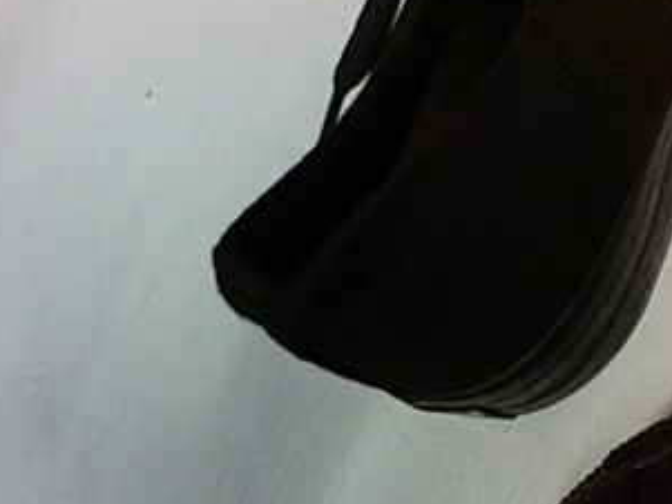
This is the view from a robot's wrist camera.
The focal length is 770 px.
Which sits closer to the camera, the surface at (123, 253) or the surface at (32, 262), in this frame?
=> surface at (123, 253)
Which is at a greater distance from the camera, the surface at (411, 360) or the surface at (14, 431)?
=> surface at (14, 431)
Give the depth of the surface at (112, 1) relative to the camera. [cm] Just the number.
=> 33.7
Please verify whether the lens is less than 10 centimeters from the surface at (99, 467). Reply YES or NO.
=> NO
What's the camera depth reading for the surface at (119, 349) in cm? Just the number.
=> 25.2
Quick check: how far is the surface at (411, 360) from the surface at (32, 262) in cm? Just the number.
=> 23.1
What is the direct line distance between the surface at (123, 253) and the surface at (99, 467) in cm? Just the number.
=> 7.6
